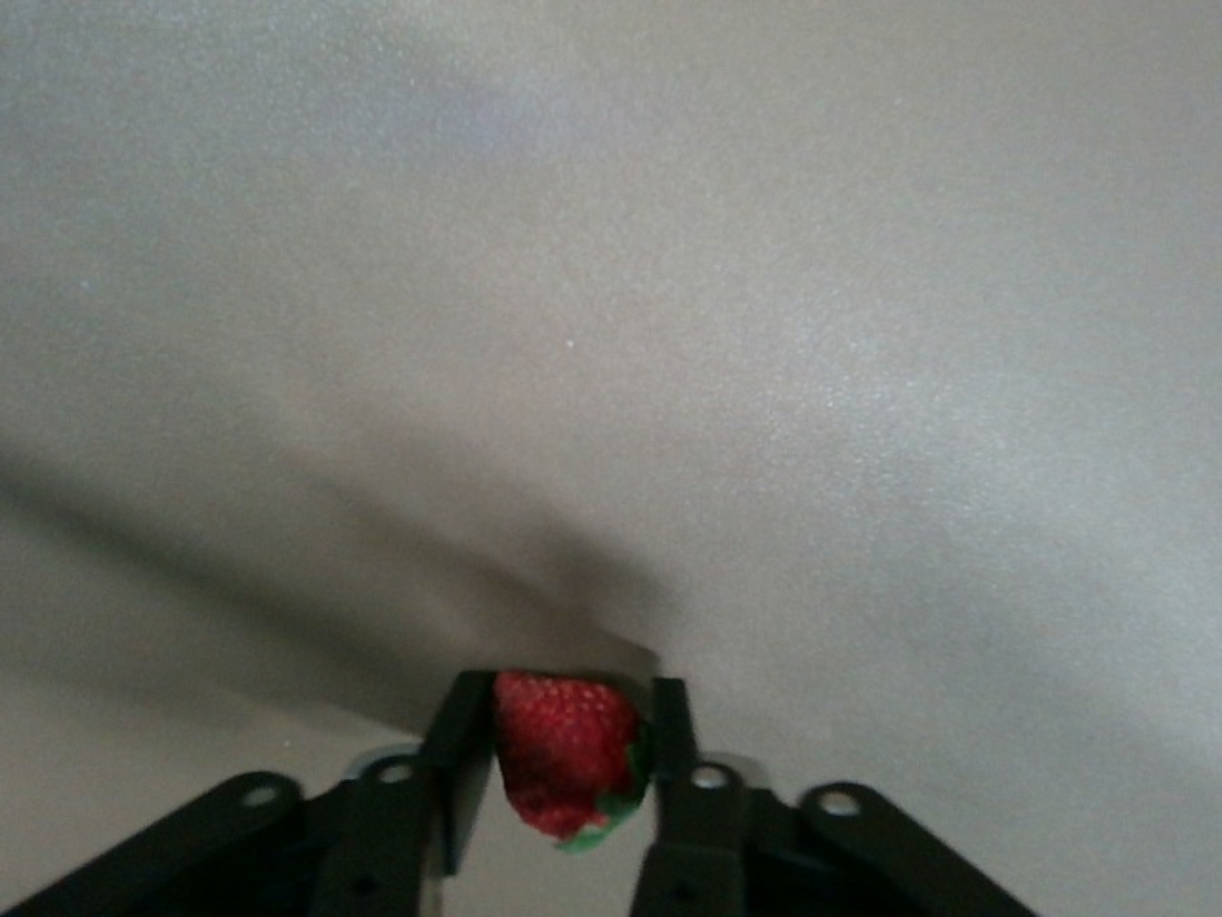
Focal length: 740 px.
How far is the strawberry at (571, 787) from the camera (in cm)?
13.3
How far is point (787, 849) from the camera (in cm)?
10.8
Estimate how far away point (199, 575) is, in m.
0.140
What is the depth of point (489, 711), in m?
0.151
